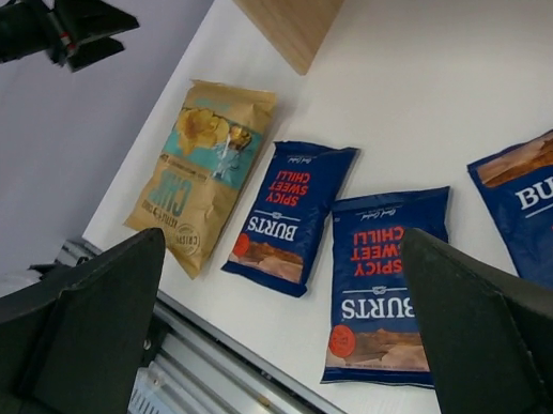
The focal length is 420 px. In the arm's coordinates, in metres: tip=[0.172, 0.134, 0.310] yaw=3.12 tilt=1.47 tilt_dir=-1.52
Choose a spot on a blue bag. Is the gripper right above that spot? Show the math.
Blue bag: at (374, 341)
Spot straight below the gripper: (480, 358)
Error right in the image ≈ -0.086 m
Error up in the image ≈ 0.022 m
Image right, in the arm's axes = (cos(yaw), sin(yaw)) = (cos(3.12), sin(3.12)) = (-1.000, 0.022)
Image up, in the arm's axes = (-sin(yaw), cos(yaw)) = (-0.022, -1.000)
Move = error right * image right + error up * image up = -0.086 * (-1.000, 0.022) + 0.022 * (-0.022, -1.000) = (0.086, -0.024) m
Goal = tip + move = (0.172, 0.134) + (0.086, -0.024) = (0.258, 0.110) m
Distance to move = sqrt(0.086^2 + (-0.024)^2) = 0.089 m
Lined up (within 0.02 m)? 0.089 >= 0.02, so no
